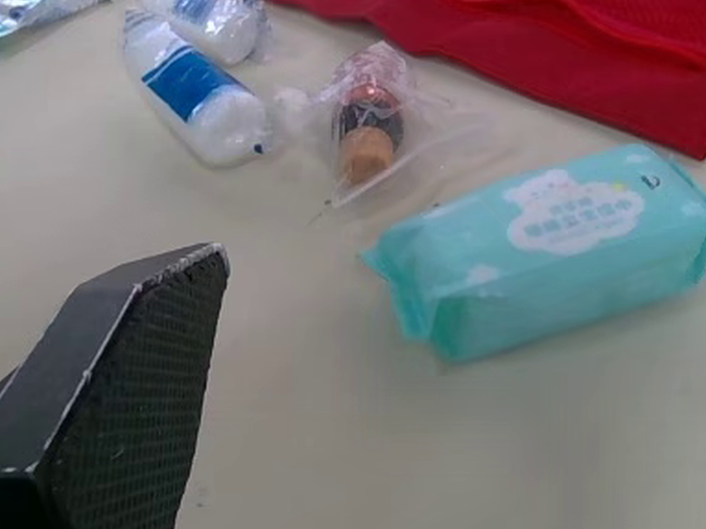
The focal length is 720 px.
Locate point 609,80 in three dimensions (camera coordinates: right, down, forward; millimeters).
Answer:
(103, -74, 279)

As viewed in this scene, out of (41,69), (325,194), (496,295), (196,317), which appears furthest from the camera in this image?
(41,69)

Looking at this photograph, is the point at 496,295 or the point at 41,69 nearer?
the point at 496,295

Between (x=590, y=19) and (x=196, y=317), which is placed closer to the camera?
(x=196, y=317)

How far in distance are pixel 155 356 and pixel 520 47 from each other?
26.4 centimetres

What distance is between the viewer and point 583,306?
0.196 metres

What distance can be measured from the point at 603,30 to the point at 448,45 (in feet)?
0.219

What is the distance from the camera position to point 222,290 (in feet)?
0.333

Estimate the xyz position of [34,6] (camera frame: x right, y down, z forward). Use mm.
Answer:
(-178, -144, 402)

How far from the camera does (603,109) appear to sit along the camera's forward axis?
27.0 centimetres

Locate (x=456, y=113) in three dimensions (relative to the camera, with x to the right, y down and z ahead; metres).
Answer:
(0.042, -0.061, 0.284)

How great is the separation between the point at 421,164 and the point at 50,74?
21.7cm

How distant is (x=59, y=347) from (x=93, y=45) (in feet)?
1.179

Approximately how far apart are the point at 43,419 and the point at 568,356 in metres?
0.159

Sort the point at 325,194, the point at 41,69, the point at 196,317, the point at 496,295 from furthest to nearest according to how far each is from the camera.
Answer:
the point at 41,69 → the point at 325,194 → the point at 496,295 → the point at 196,317

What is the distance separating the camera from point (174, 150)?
0.998 ft

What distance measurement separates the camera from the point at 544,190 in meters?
0.212

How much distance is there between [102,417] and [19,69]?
1.204 ft

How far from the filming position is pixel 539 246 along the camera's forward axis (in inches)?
7.93

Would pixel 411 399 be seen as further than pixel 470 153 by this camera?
No

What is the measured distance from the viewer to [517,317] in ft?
0.638

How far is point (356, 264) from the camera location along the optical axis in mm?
237

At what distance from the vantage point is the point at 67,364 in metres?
0.067
